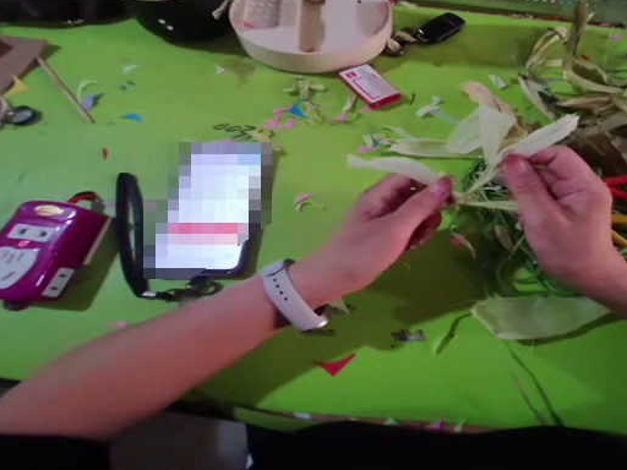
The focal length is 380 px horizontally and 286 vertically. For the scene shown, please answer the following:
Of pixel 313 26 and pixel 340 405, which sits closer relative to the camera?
pixel 340 405

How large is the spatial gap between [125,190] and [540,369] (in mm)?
409

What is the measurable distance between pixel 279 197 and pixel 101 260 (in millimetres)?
160

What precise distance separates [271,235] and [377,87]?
0.761ft

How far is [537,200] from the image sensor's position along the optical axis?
0.217 meters

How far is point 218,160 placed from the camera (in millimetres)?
388

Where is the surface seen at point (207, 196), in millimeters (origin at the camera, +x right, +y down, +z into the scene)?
(-99, -53, 398)

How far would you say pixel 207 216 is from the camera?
1.313 ft

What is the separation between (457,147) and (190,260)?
0.280 m

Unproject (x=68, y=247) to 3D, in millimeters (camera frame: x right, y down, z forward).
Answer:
(-193, 8, 369)

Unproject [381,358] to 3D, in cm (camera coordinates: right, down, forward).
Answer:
(5.5, 12.3, 31.8)

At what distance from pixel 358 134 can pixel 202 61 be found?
0.751 feet

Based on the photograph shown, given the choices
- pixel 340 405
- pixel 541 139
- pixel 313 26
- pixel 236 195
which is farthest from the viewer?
pixel 313 26

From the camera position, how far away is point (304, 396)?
321 mm

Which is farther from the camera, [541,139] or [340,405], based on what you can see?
[340,405]

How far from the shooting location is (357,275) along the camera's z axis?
0.259m

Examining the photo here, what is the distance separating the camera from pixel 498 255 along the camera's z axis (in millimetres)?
315

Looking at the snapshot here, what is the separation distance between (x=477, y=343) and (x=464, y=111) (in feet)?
0.987

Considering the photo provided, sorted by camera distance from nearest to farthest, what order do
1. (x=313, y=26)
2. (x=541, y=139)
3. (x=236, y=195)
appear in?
(x=541, y=139)
(x=236, y=195)
(x=313, y=26)

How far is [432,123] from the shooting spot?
37.5cm

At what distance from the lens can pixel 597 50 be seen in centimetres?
35.5

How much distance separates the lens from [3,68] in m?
0.472
